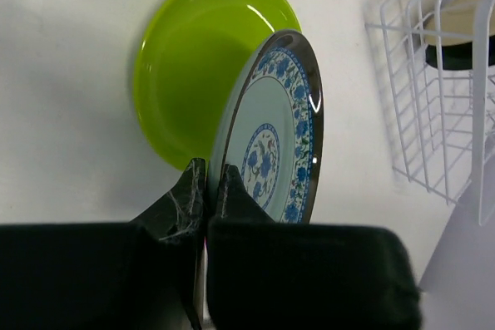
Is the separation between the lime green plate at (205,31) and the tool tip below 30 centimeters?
Yep.

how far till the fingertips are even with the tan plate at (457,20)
22.0 centimeters.

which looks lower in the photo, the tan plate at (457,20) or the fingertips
The fingertips.

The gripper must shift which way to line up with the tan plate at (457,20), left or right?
Right.

